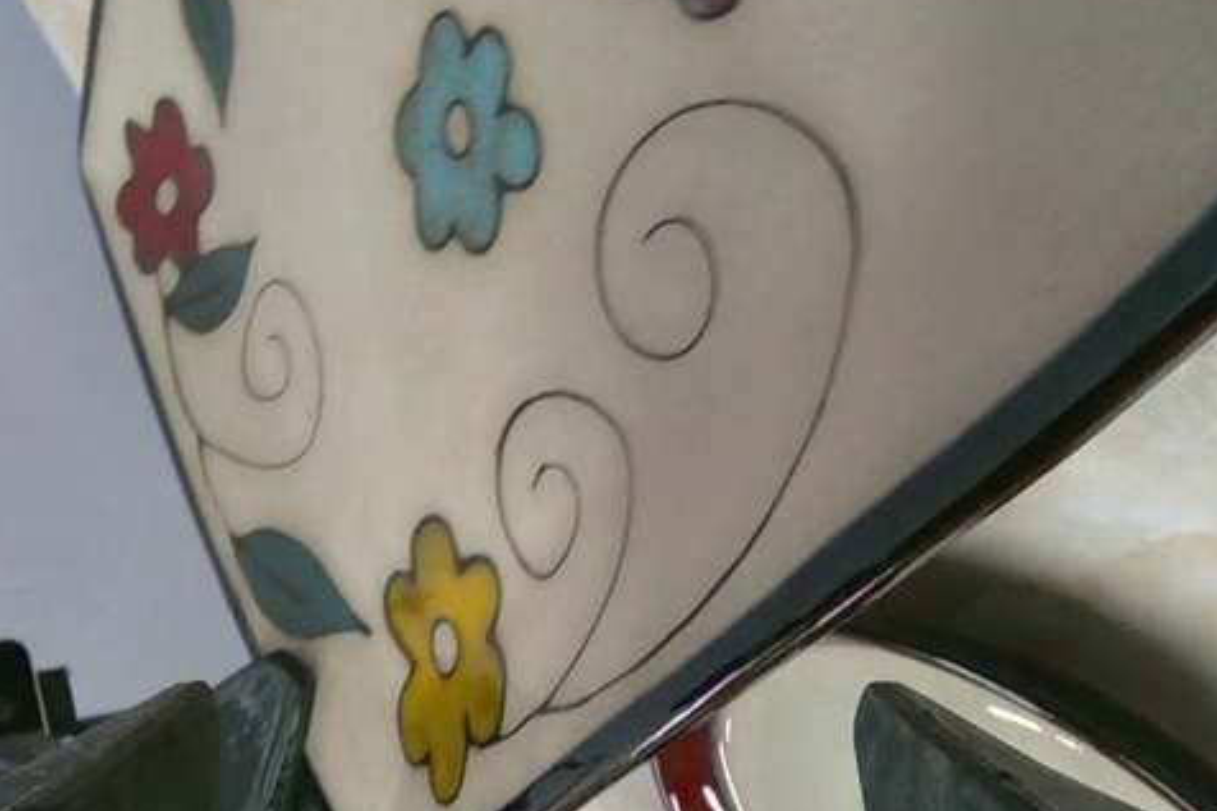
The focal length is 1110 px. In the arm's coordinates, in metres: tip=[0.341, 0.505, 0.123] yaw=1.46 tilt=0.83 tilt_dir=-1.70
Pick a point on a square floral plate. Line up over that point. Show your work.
Square floral plate: pixel (548, 492)
Going straight down, the gripper lands at: (574, 670)
Error right in the image ≈ -0.015 m
Error up in the image ≈ 0.017 m
Image right, in the arm's axes = (cos(yaw), sin(yaw)) = (cos(1.46), sin(1.46)) = (0.111, 0.994)
Image up, in the arm's axes = (-sin(yaw), cos(yaw)) = (-0.994, 0.111)
Move = error right × image right + error up × image up = -0.015 × (0.111, 0.994) + 0.017 × (-0.994, 0.111) = (-0.019, -0.013) m
New position = tip + move = (0.341, 0.505) + (-0.019, -0.013) = (0.322, 0.492) m
Length of the move = √((-0.019)² + (-0.013)²) = 0.023 m
Lined up before the move (within 0.02 m)? 0.023 ≥ 0.02, so no
